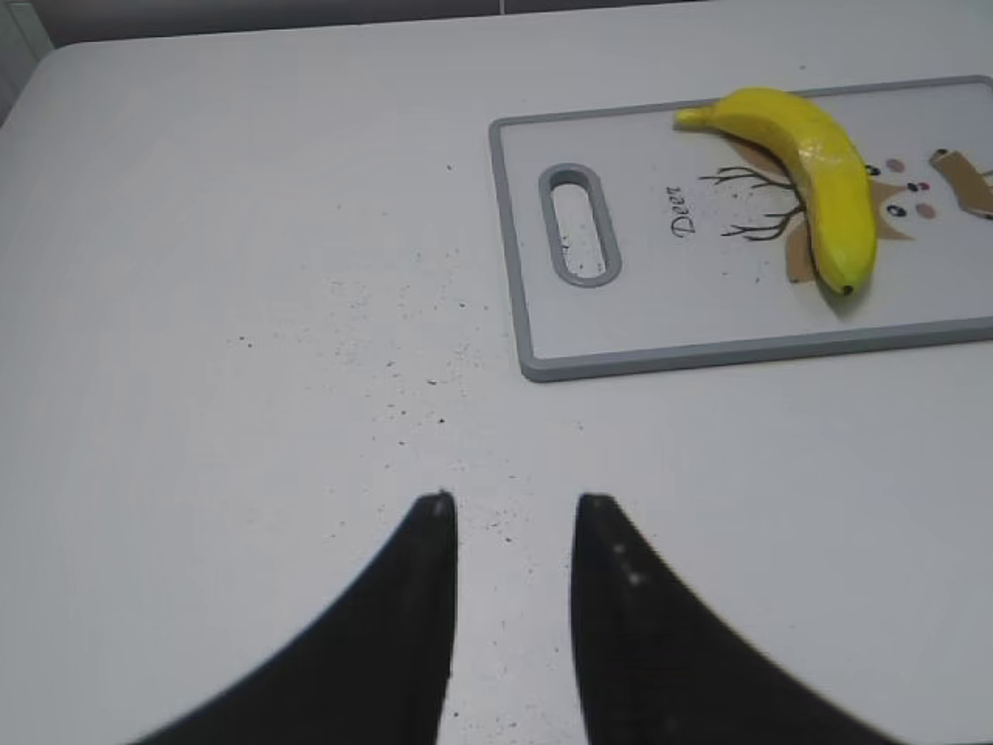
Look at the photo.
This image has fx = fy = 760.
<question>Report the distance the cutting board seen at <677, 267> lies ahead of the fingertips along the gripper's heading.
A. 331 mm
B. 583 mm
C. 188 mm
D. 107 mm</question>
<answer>A</answer>
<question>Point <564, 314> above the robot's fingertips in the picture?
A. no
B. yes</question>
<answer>B</answer>
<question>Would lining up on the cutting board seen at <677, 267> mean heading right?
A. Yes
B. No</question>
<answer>A</answer>
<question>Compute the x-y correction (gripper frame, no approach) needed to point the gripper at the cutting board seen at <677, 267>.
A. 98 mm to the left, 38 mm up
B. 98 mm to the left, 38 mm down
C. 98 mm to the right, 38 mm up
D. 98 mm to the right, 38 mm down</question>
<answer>D</answer>
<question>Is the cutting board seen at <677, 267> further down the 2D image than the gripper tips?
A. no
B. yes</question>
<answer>A</answer>
